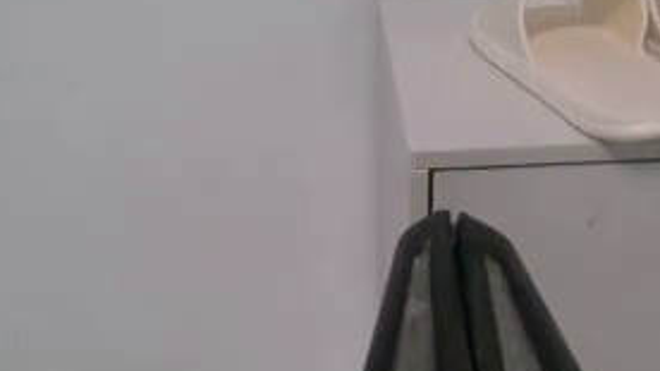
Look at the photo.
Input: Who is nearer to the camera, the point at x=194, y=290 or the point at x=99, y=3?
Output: the point at x=99, y=3
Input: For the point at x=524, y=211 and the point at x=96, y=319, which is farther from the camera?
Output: the point at x=96, y=319
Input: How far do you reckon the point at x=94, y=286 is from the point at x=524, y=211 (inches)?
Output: ~16.0 in
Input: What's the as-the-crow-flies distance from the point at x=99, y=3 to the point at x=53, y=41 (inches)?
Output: ~1.6 in
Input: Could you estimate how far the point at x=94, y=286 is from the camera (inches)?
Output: ~24.5 in
